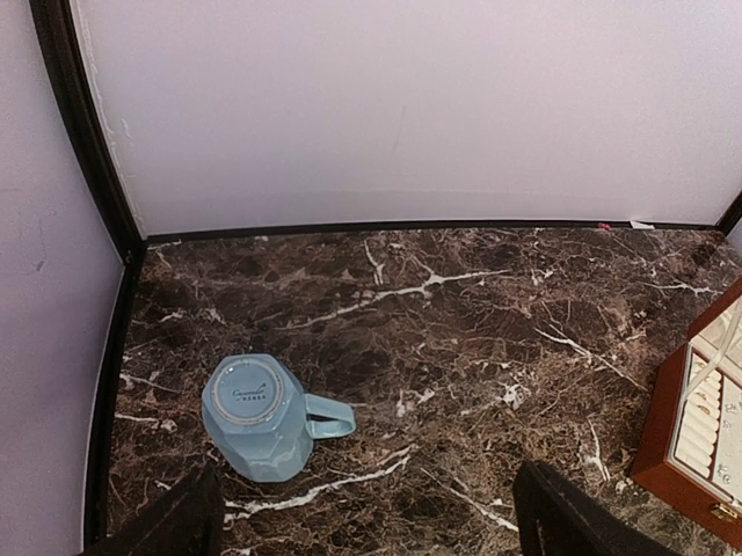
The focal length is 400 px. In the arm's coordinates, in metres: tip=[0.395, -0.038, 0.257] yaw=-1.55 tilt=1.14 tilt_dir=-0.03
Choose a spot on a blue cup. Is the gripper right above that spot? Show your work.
Blue cup: pixel (261, 419)
Where the gripper would land: (337, 543)
Error right in the image ≈ -0.053 m
Error up in the image ≈ 0.067 m
Image right, in the arm's axes = (cos(yaw), sin(yaw)) = (cos(-1.55), sin(-1.55)) = (0.021, -1.000)
Image up, in the arm's axes = (-sin(yaw), cos(yaw)) = (1.000, 0.021)
Move = error right * image right + error up * image up = -0.053 * (0.021, -1.000) + 0.067 * (1.000, 0.021) = (0.066, 0.054) m
Target = tip + move = (0.395, -0.038) + (0.066, 0.054) = (0.461, 0.016) m
Length of the move = sqrt(0.066^2 + 0.054^2) = 0.085 m
Lined up (within 0.02 m)? 0.085 >= 0.02, so no
